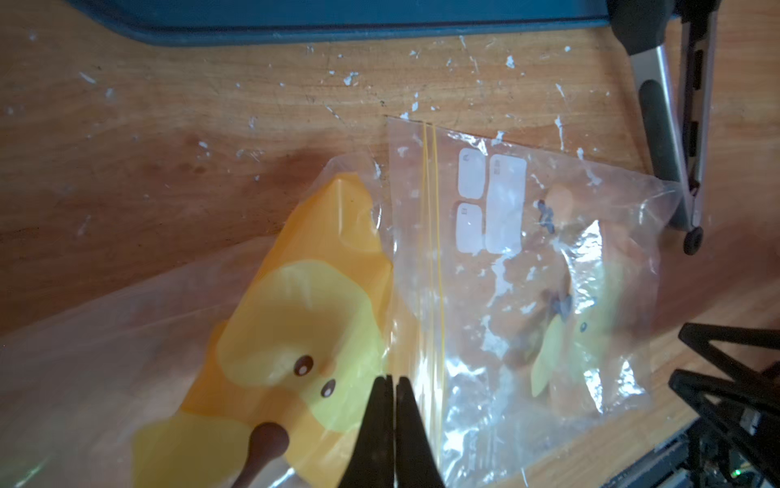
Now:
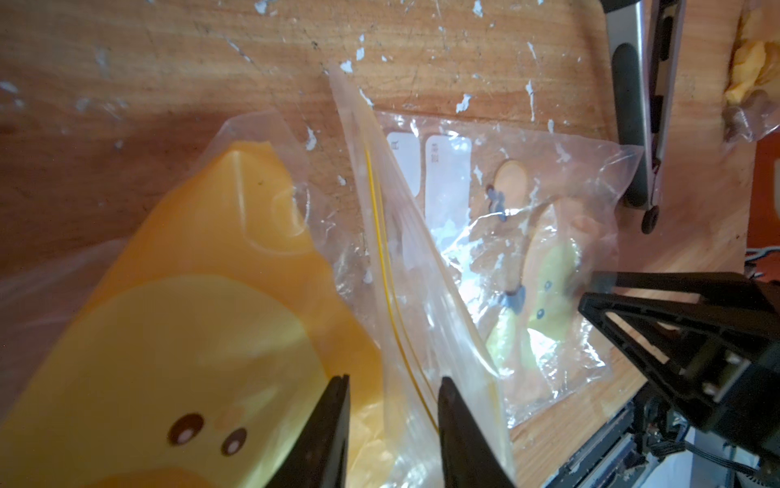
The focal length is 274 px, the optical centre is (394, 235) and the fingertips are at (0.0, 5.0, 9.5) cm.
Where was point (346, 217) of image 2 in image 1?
[399, 229]
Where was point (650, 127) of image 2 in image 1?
[683, 152]
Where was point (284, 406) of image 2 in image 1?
[357, 370]
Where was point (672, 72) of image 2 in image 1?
[706, 100]
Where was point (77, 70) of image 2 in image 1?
[238, 132]
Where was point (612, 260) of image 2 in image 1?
[653, 285]
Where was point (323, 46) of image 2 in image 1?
[388, 103]
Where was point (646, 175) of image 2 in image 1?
[684, 199]
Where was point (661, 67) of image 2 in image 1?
[695, 95]
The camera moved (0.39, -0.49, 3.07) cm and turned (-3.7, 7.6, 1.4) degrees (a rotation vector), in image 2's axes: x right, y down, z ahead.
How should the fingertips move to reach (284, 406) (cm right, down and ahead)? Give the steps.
Match in image 1: (357, 370)
Lens distortion: small
With the camera's turn undone = (357, 370) rotated by (3.7, -7.6, -1.4) degrees = (324, 353)
Shift in y = 353 - 406 = -53 px
Pixels from centre = 353 - 235 = 118 px
Depth = (focal length * move down - pixels from centre * move ahead) / shift = (274 * (-0.49) - 118 * 3.07) / (-53) = (-134.26 - 362.26) / (-53) = -496.52 / (-53) = 9.4 cm
Right of the camera ≈ -3.8 cm
Down from the camera ≈ 5.5 cm
From the fingertips = (right, down, depth) - fingertips = (-3.8, 5.5, 9.4) - (0.0, 5.0, 9.5) = (-3.8, 0.5, -0.1) cm
Between the fingers? maybe
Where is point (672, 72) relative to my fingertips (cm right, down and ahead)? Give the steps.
Match in image 1: (706, 100)
Lens distortion: small
With the camera's turn undone = (706, 100) rotated by (3.7, -7.6, -1.4) degrees = (638, 90)
Shift in x = 638 - 672 = -34 px
Pixels from centre = 638 - 394 = 244 px
Depth = (focal length * move right - pixels from centre * move ahead) / shift = (274 * 0.39 - 244 * 3.07) / (-34) = (106.86 - 749.08) / (-34) = -642.22 / (-34) = 18.9 cm
Right of the camera ≈ 19.3 cm
Down from the camera ≈ -10.6 cm
From the fingertips = (right, down, depth) - fingertips = (19.3, -10.6, 18.9) - (0.0, 5.0, 9.5) = (19.3, -15.6, 9.4) cm
Between the fingers? no
